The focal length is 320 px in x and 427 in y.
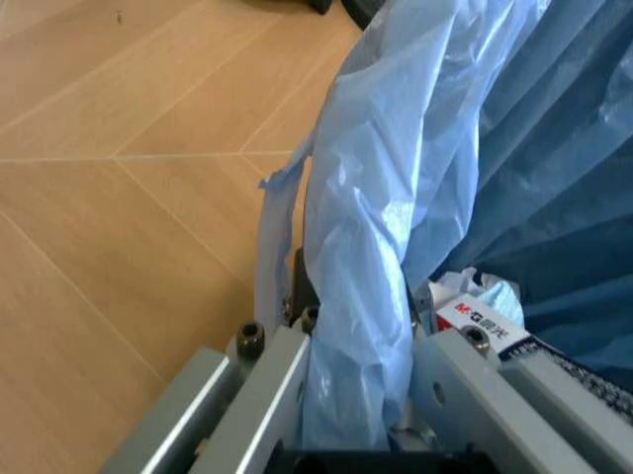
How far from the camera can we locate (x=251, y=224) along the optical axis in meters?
0.494

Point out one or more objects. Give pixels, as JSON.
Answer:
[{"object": "crinkly light blue bag", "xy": [366, 246]}]
